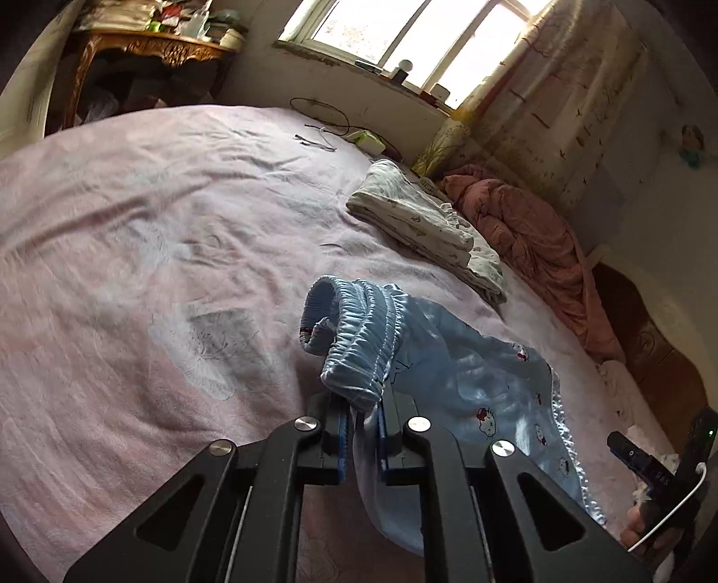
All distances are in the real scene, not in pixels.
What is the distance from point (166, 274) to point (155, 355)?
0.230 feet

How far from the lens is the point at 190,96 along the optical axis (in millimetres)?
702

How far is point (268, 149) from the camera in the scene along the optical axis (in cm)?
47.0

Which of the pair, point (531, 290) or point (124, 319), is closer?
point (124, 319)

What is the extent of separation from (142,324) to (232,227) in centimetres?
14.4

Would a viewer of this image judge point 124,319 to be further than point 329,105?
No

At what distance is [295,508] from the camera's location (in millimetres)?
49

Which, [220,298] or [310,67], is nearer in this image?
[220,298]

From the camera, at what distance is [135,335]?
120mm

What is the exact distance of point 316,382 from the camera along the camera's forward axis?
0.174 metres

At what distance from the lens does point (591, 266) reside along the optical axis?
1.252 meters

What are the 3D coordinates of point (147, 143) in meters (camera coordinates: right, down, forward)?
(-0.310, -0.232, 0.268)

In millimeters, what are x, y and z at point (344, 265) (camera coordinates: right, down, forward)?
(-14, -38, 307)

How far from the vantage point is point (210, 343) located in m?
0.151

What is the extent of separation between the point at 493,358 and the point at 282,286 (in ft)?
0.807

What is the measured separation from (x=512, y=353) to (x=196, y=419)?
35.5 cm

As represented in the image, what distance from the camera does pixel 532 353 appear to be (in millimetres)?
339

